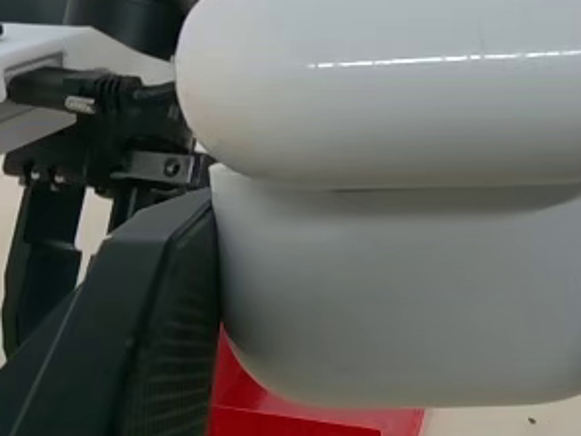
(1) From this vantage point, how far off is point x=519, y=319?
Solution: About 3.3 in.
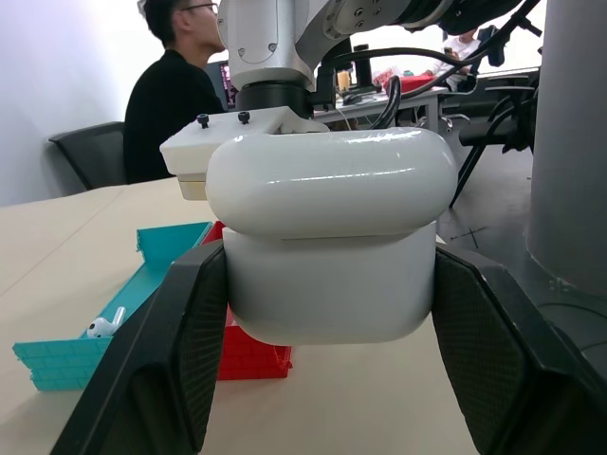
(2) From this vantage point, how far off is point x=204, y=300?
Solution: About 2.9 in.
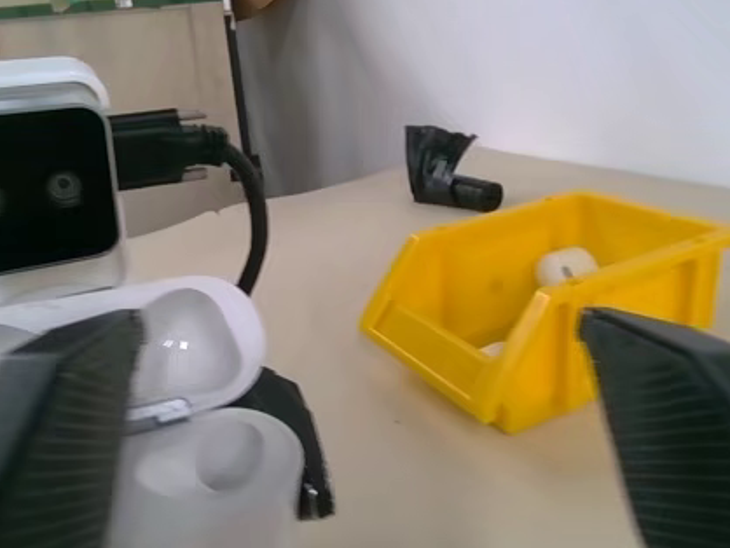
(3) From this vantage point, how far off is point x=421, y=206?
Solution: About 30.5 in.
